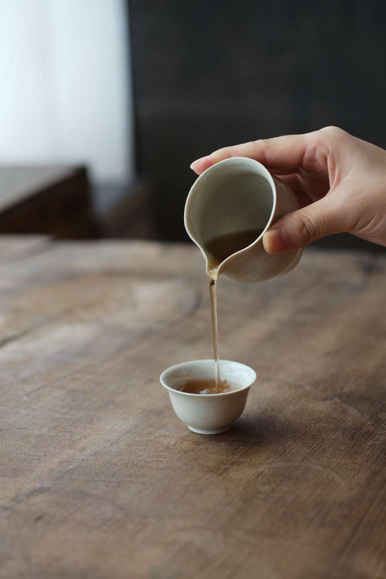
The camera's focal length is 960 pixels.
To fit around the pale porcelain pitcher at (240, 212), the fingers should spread 7.9 centimetres.
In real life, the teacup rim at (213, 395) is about 6.3 centimetres long.
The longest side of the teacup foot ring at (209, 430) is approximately 2.6 centimetres.
